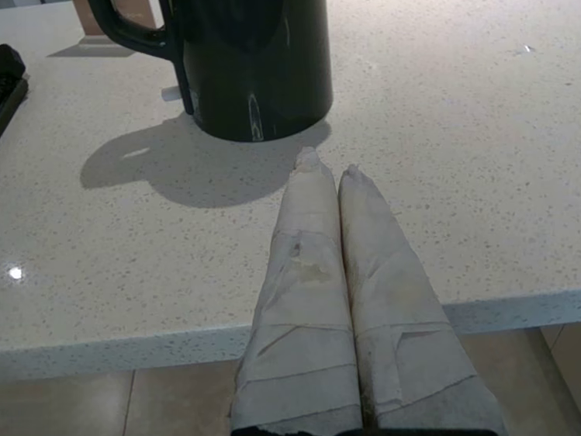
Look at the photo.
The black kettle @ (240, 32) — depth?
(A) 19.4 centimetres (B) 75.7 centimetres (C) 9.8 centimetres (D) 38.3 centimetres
D
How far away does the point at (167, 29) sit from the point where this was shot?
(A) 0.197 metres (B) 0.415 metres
B
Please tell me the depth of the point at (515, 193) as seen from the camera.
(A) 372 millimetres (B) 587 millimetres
A
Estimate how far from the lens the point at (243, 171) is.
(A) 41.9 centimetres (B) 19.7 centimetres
A
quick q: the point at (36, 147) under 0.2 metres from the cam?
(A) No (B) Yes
A
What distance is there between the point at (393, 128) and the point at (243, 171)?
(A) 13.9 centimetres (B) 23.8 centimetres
A
